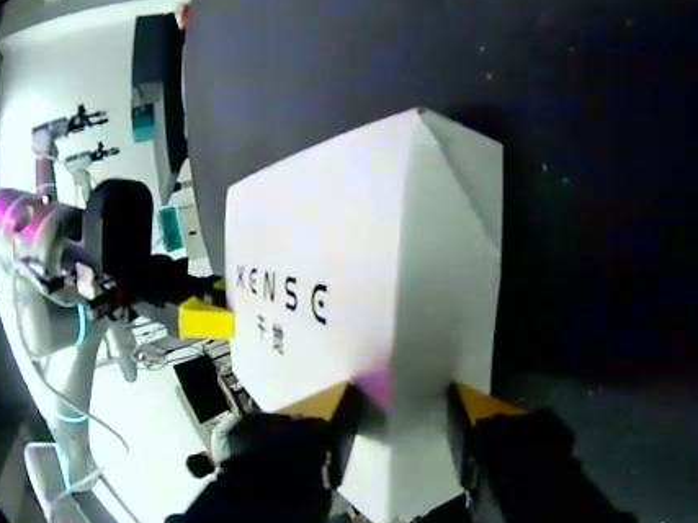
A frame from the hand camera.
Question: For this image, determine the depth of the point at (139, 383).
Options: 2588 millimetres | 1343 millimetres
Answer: 2588 millimetres

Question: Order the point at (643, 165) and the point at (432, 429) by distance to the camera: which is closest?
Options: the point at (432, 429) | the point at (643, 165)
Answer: the point at (643, 165)

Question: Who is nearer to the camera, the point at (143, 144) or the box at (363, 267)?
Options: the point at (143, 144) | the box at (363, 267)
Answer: the box at (363, 267)

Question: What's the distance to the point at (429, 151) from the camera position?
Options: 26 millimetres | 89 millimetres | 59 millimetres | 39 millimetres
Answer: 89 millimetres

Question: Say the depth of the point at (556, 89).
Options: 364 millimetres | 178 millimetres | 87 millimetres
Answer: 87 millimetres

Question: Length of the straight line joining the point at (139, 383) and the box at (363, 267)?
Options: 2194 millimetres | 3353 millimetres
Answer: 3353 millimetres

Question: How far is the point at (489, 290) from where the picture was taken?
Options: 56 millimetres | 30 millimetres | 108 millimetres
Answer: 108 millimetres

